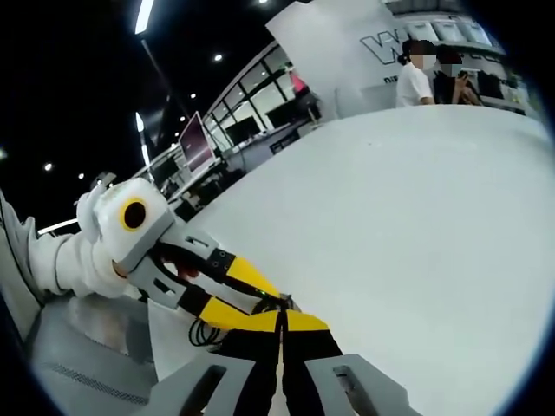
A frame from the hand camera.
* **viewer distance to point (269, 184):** 46.9 cm
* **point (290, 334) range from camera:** 7.3 cm
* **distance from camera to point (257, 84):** 296.9 cm
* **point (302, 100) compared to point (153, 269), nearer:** point (153, 269)
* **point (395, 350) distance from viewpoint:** 7.9 cm
